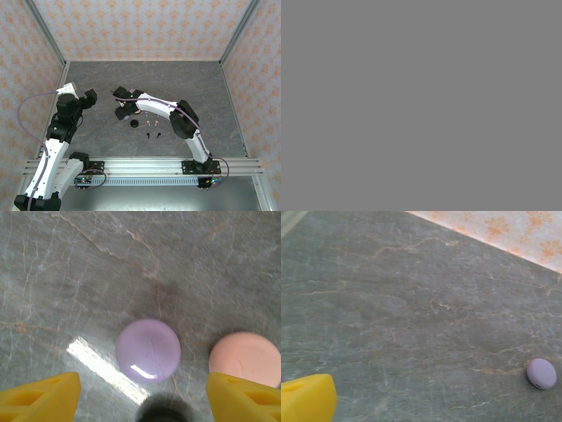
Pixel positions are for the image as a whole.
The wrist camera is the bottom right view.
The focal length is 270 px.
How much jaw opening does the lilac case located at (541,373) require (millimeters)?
51 mm or so.
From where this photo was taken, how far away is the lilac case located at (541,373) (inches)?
Its depth is about 16.5 in.
